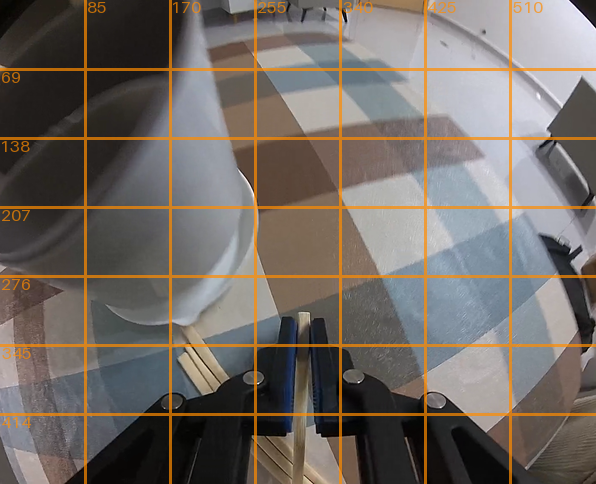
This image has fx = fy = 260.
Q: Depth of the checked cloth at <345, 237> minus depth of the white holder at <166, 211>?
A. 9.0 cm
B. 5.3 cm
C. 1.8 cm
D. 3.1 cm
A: A. 9.0 cm
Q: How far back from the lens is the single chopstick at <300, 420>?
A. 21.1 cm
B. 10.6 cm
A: B. 10.6 cm
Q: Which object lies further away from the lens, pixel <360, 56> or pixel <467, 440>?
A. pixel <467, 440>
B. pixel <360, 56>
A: B. pixel <360, 56>
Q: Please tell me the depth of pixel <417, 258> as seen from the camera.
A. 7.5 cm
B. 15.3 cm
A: B. 15.3 cm
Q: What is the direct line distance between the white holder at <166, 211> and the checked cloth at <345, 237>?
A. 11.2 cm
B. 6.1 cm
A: A. 11.2 cm
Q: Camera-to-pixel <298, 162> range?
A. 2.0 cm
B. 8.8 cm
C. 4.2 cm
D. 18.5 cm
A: D. 18.5 cm
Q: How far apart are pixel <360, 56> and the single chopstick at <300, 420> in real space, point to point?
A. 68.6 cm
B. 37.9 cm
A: B. 37.9 cm
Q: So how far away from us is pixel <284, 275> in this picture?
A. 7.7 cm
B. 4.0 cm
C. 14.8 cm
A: C. 14.8 cm
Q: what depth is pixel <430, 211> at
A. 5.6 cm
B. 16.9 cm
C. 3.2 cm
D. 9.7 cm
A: B. 16.9 cm
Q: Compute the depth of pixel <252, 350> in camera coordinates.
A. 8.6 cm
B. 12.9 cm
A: B. 12.9 cm
